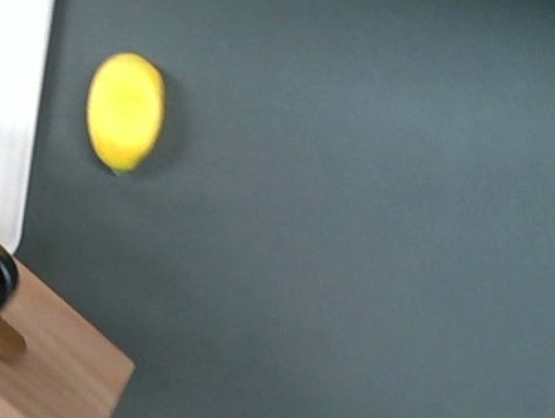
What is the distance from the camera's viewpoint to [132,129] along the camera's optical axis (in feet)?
1.707

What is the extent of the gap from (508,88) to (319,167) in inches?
5.93

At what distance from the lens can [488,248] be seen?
23.10 inches

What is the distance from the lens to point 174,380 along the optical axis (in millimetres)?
591

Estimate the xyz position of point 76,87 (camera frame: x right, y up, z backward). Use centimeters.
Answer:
(-15.9, 9.6, -55.5)

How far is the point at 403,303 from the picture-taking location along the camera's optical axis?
59.0 centimetres

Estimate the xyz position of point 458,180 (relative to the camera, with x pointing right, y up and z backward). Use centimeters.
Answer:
(13.9, 2.0, -57.9)

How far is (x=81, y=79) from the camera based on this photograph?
0.554 meters

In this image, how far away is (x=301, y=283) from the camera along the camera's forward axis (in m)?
0.584

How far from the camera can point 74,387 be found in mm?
341

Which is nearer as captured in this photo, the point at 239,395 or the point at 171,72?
the point at 171,72

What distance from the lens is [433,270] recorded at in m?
0.588

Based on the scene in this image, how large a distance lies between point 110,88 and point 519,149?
31.4 cm

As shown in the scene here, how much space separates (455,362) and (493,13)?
0.892ft

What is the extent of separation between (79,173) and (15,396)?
303 millimetres

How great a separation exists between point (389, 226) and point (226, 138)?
5.79 inches

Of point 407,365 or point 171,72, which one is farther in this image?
point 407,365

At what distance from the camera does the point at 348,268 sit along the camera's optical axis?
0.584 meters

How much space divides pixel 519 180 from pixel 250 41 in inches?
9.22

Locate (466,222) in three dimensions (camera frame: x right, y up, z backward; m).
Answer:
(0.147, -0.013, -0.583)
